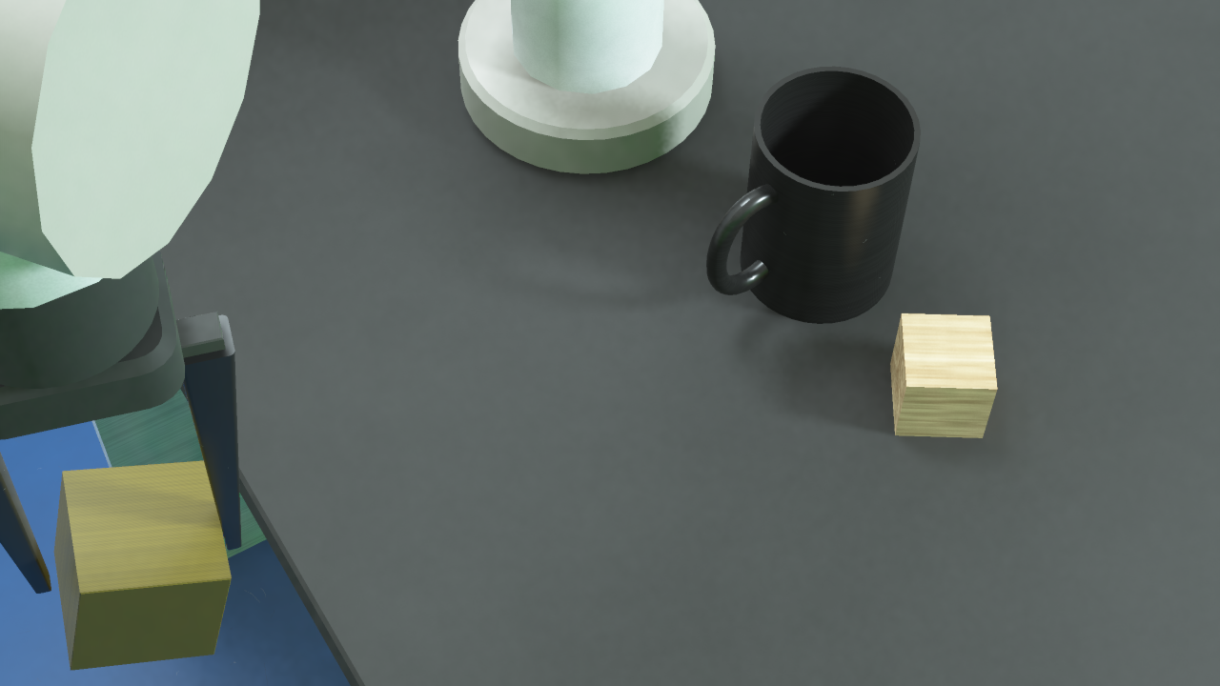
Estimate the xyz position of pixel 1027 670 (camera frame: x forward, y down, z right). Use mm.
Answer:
(886, 147, 188)

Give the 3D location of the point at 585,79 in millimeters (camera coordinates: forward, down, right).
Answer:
(1031, -138, -13)

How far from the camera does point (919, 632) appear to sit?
89.7 centimetres

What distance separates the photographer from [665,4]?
1078mm

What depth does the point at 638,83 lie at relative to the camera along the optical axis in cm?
104.4

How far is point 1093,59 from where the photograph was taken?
1.10 metres

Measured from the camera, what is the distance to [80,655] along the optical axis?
697 millimetres

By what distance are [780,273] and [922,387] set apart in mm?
98

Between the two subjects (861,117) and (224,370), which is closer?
(224,370)

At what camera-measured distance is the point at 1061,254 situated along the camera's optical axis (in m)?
1.02

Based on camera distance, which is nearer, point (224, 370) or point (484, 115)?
point (224, 370)

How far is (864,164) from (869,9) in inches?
6.38

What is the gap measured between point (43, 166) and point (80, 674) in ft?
4.43

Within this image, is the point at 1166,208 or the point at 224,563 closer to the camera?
the point at 224,563

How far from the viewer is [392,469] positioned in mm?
944

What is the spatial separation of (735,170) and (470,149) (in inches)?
5.64

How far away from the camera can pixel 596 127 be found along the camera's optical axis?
1.03 meters
